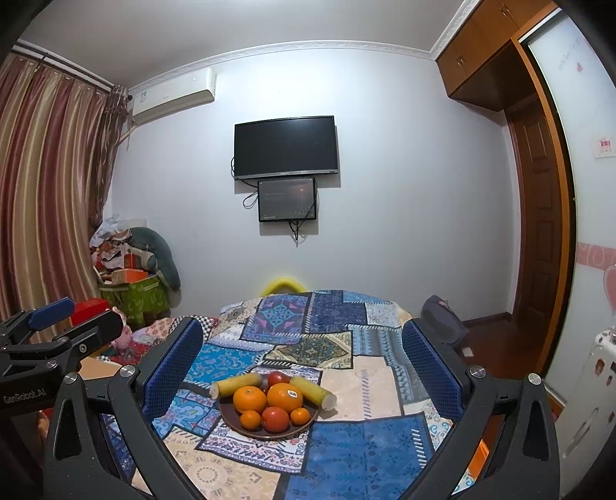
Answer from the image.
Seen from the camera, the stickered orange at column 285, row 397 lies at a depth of 0.4 metres.
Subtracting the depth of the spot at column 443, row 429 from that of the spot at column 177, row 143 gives 1.4 metres.
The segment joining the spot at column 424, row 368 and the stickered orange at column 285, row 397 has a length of 0.4 metres.
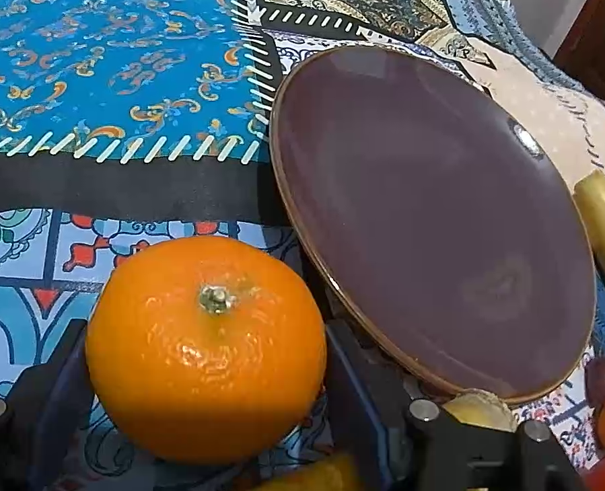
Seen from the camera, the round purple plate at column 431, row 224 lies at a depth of 0.2 metres.
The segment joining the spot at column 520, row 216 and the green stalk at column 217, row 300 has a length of 0.2 metres.
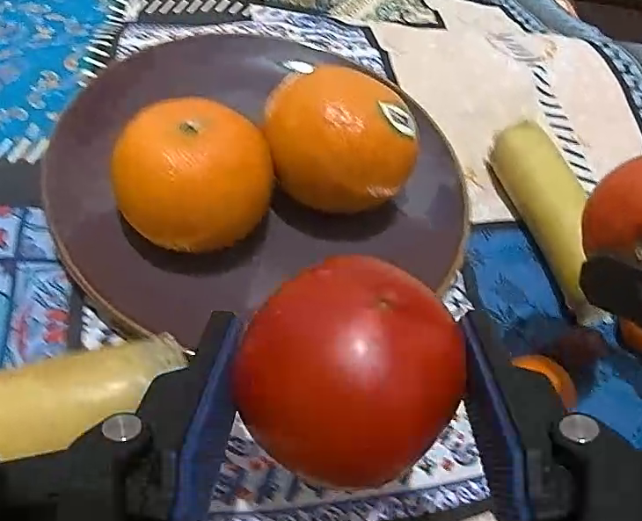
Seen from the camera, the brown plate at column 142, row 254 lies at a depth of 0.2 metres.
